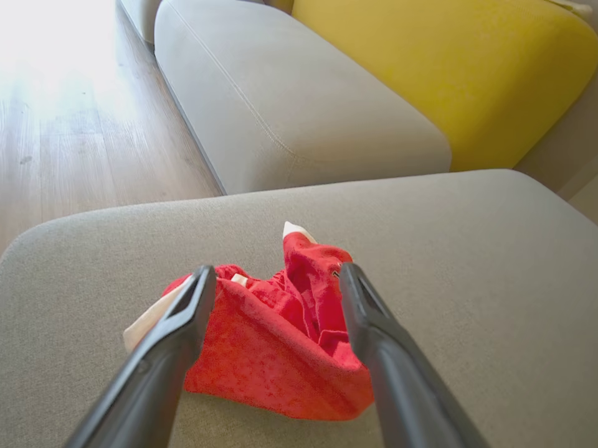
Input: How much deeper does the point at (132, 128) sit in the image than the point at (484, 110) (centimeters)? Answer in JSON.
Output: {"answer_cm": 26.2}
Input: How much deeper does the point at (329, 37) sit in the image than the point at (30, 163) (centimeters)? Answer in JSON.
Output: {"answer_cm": 31.6}
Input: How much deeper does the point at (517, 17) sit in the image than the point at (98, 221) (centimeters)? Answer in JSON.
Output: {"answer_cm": 32.5}
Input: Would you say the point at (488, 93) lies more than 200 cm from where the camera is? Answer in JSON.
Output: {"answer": false}
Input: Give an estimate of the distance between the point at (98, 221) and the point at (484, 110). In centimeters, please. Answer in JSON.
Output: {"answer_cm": 84.1}
